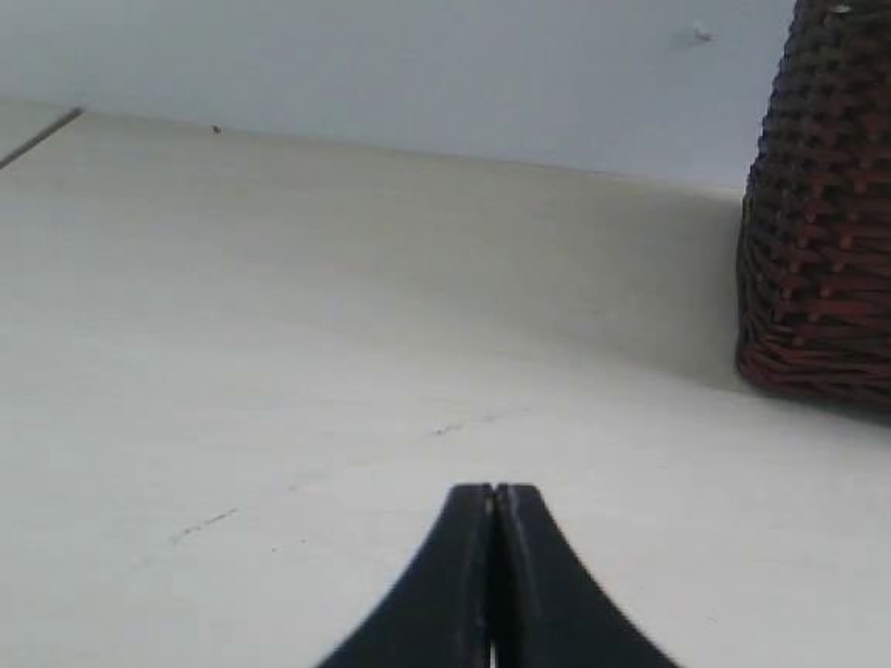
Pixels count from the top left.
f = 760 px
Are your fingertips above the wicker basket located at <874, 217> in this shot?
Nope.
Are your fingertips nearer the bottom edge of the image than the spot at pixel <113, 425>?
Yep.
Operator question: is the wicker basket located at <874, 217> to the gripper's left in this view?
Nope
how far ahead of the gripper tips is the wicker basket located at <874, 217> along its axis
270 mm forward.
